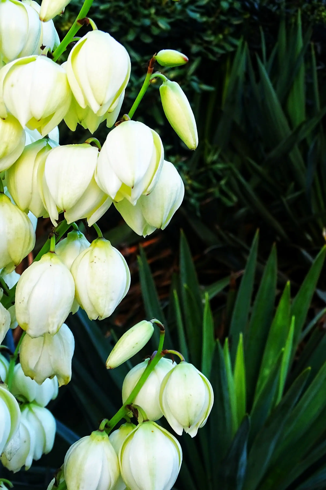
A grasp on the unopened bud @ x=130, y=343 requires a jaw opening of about 1.4 cm.
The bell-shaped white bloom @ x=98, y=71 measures 3.6 cm across.
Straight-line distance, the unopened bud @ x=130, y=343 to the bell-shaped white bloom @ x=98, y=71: 16.7 cm.
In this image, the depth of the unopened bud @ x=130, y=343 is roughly 44.2 cm.
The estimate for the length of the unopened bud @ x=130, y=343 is 4.0 cm.
